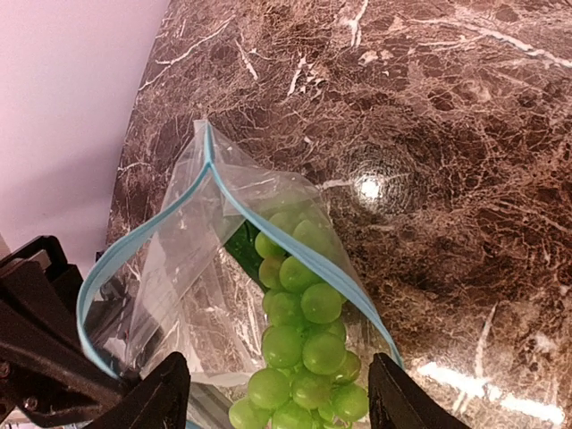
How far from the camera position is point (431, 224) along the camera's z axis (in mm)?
169

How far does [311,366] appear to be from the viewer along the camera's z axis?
0.379 ft

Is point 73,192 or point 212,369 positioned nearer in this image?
point 212,369

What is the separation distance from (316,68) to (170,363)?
24.0 cm

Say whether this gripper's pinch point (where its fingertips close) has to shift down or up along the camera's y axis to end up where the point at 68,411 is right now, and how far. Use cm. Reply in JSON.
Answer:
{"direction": "down", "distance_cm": 2.2}

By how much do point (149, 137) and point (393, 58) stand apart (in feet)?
1.26

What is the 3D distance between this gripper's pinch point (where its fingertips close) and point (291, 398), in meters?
0.03

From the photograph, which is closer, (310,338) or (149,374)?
(149,374)

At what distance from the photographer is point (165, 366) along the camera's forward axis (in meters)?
0.08

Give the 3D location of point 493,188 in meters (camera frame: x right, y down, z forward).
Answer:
(0.123, -0.015, 0.144)

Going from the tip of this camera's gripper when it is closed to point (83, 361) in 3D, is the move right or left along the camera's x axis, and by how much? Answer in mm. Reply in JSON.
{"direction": "left", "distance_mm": 60}

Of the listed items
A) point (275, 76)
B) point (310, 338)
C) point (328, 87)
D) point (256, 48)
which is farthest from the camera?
point (256, 48)

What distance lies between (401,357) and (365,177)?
0.12 m

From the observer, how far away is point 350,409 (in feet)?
0.36

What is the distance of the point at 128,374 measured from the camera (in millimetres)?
76

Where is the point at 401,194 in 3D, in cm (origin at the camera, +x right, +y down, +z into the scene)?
(7.9, -1.3, 18.3)

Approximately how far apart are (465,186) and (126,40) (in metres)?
0.67

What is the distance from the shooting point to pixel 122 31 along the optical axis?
51.4cm

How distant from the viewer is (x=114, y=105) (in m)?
0.55

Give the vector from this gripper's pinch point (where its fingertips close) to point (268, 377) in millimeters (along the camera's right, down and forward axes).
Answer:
(-4, 17, 24)

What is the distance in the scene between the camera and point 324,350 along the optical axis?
0.12 metres

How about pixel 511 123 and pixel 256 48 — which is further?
pixel 256 48

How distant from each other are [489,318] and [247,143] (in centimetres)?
24.6

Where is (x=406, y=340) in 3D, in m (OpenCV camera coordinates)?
(0.080, 0.078, 0.169)

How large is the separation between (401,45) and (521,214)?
0.14 m

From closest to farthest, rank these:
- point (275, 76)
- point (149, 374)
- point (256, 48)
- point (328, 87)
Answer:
point (149, 374) < point (328, 87) < point (275, 76) < point (256, 48)

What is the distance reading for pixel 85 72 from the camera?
48.4 cm
